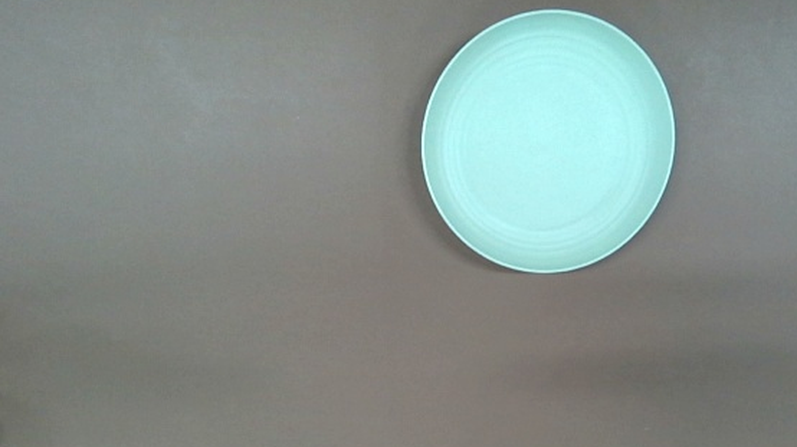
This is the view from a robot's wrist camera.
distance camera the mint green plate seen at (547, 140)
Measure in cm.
Somewhere near 50.2 cm.
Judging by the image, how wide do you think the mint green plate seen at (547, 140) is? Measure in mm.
Maybe 227 mm.
